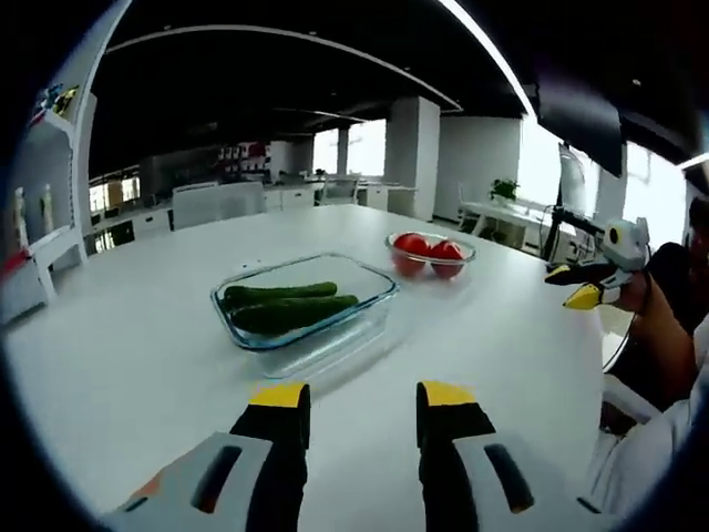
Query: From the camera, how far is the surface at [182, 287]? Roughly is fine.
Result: The surface at [182, 287] sits about 33 centimeters away.
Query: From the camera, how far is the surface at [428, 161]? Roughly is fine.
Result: The surface at [428, 161] sits about 400 centimeters away.
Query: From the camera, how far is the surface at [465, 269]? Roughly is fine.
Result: The surface at [465, 269] sits about 47 centimeters away.
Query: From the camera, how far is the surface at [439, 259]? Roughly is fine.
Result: The surface at [439, 259] sits about 33 centimeters away.
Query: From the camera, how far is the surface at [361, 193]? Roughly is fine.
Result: The surface at [361, 193] sits about 293 centimeters away.
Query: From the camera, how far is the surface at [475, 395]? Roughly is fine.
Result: The surface at [475, 395] sits about 18 centimeters away.
